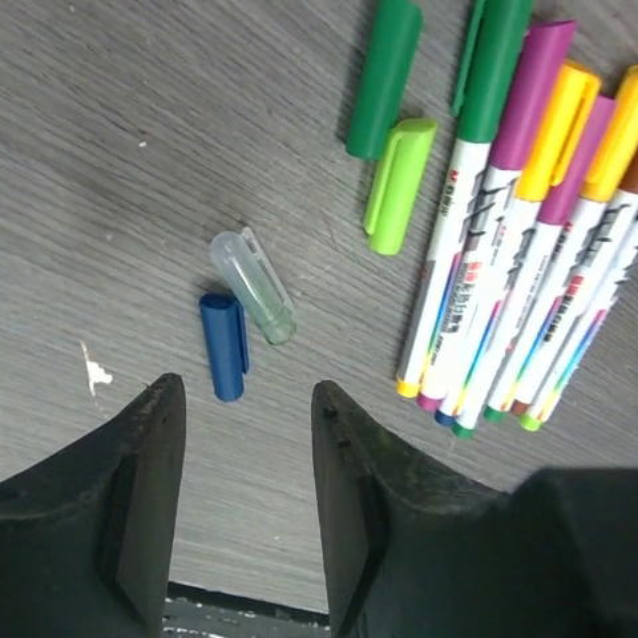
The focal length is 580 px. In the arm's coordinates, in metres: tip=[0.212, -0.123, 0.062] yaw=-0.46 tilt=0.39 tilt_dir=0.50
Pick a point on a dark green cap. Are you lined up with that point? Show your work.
Dark green cap: pixel (366, 138)
Where the gripper would land: (216, 309)
Offset right in the image ≈ 0.044 m
Offset up in the image ≈ 0.052 m
Image right, in the arm's axes = (cos(yaw), sin(yaw)) = (cos(-0.46), sin(-0.46)) = (0.896, -0.444)
Image up, in the arm's axes = (-sin(yaw), cos(yaw)) = (0.444, 0.896)
Move = offset right · image right + offset up · image up = 0.044 · (0.896, -0.444) + 0.052 · (0.444, 0.896) = (0.063, 0.027) m
Target = tip + move = (0.212, -0.123) + (0.063, 0.027) = (0.275, -0.096) m
Length of the move = √(0.063² + 0.027²) = 0.069 m
Lined up (within 0.02 m)? 0.069 ≥ 0.02, so no
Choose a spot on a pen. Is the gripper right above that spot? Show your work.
Pen: pixel (496, 65)
Where the gripper would land: (216, 309)
Offset right in the image ≈ 0.080 m
Offset up in the image ≈ 0.071 m
Image right, in the arm's axes = (cos(yaw), sin(yaw)) = (cos(-0.46), sin(-0.46)) = (0.896, -0.444)
Image up, in the arm's axes = (-sin(yaw), cos(yaw)) = (0.444, 0.896)
Move = offset right · image right + offset up · image up = 0.080 · (0.896, -0.444) + 0.071 · (0.444, 0.896) = (0.103, 0.028) m
Target = tip + move = (0.212, -0.123) + (0.103, 0.028) = (0.315, -0.095) m
Length of the move = √(0.103² + 0.028²) = 0.107 m
Lined up (within 0.02 m)? 0.107 ≥ 0.02, so no
